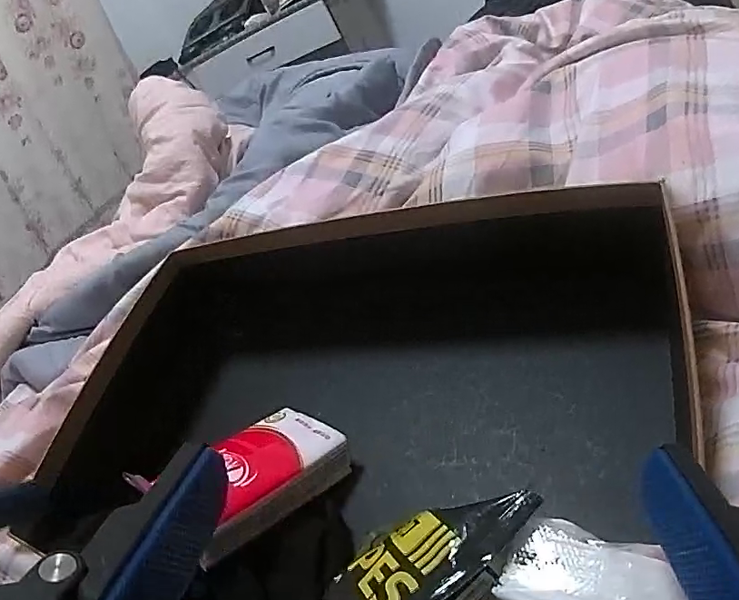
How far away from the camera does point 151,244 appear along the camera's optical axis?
507 millimetres

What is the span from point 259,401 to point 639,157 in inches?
10.52

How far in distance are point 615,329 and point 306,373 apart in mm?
187

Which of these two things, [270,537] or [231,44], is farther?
[231,44]

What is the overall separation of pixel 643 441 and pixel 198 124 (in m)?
0.565

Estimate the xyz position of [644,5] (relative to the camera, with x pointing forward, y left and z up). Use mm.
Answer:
(526, -308, 343)

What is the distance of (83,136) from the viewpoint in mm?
1689

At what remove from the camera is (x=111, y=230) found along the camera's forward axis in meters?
0.594

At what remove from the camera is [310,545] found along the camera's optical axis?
241 millimetres

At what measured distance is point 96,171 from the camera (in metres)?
1.737

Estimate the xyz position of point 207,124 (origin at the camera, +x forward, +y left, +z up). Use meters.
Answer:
(0.620, 0.194, 0.204)

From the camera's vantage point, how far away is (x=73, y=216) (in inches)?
64.10

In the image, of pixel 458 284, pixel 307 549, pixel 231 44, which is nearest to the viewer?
pixel 307 549

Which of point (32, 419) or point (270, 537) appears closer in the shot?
point (270, 537)

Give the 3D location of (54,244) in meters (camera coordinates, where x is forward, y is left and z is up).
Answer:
(1.548, 0.990, 0.170)

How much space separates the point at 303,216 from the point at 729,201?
0.292 m

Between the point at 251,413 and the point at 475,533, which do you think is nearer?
the point at 475,533

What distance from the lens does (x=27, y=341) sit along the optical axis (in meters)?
0.509

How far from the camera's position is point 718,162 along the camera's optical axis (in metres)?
0.219

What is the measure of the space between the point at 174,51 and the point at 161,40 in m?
0.088

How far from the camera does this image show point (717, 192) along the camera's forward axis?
0.216 meters

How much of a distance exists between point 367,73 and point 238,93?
49.5 cm

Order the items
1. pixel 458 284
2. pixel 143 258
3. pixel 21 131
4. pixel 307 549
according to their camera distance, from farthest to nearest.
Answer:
pixel 21 131, pixel 143 258, pixel 458 284, pixel 307 549
